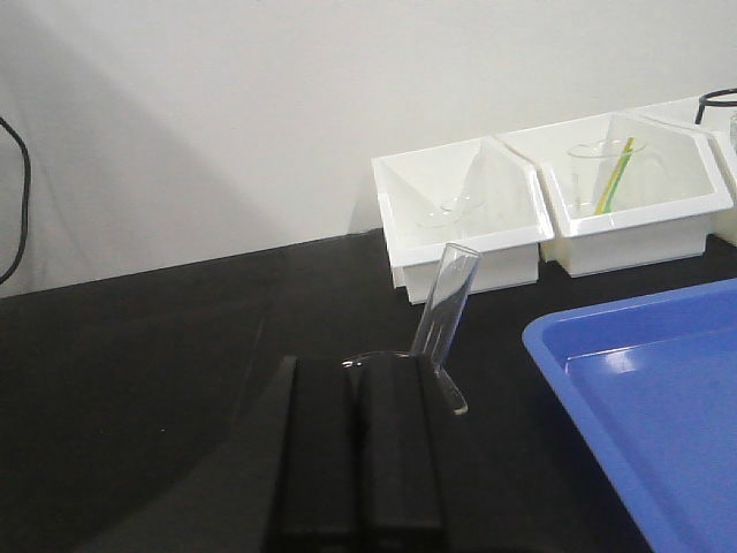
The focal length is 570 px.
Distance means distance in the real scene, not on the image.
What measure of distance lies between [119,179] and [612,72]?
0.679 m

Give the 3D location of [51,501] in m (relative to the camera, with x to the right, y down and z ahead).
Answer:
(-0.212, 0.174, 0.397)

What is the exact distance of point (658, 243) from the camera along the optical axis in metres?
0.533

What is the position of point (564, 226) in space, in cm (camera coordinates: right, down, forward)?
(19.1, -2.5, 51.3)

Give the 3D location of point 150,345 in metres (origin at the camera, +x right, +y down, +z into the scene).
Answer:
(-0.215, 0.097, 0.597)

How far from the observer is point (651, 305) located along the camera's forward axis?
42.1 cm

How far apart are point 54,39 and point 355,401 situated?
2.603 feet

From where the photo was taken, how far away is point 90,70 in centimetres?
73.9

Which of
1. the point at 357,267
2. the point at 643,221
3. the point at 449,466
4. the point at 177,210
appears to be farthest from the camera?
the point at 177,210

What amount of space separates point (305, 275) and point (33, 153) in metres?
0.420

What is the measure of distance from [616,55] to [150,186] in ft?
2.125

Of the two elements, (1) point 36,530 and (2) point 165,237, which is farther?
(2) point 165,237

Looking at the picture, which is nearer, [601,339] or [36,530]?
[36,530]

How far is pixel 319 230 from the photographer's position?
0.815 meters

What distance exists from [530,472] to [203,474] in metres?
0.304

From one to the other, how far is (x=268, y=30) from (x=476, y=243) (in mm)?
407

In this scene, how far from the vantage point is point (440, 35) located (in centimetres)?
72.2

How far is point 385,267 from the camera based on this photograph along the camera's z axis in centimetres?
67.0

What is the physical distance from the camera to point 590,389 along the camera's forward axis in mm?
391

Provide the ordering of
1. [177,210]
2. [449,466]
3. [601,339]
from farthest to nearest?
[177,210]
[601,339]
[449,466]

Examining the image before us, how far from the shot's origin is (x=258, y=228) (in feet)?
2.671

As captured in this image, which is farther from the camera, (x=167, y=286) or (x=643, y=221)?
(x=167, y=286)

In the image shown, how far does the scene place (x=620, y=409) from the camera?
36.9 cm
